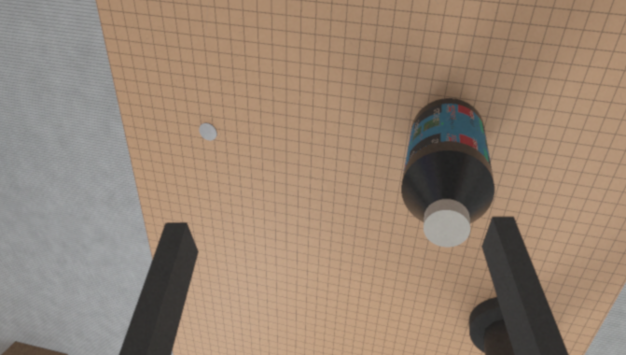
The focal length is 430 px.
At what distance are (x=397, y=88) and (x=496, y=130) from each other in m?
0.101

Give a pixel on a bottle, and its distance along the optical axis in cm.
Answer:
[448,170], 29.8 cm

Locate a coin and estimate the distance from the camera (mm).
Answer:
[208,131], 481 mm

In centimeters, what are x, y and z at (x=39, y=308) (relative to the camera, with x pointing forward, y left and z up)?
(228.8, 139.3, -67.2)

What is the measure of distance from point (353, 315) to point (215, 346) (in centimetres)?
24.6

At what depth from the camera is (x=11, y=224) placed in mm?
1995

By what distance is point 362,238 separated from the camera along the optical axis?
502 millimetres

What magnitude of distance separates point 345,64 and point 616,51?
225 mm

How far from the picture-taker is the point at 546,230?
17.11 inches

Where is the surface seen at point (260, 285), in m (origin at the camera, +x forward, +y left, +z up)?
(0.585, 0.069, -0.145)

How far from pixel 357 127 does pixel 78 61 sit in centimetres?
135.3

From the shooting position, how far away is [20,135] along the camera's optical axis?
170.8 cm

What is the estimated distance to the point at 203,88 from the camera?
18.06 inches

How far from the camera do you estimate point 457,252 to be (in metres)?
0.477

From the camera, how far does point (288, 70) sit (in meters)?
0.424

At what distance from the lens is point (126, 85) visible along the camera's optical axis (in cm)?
48.2
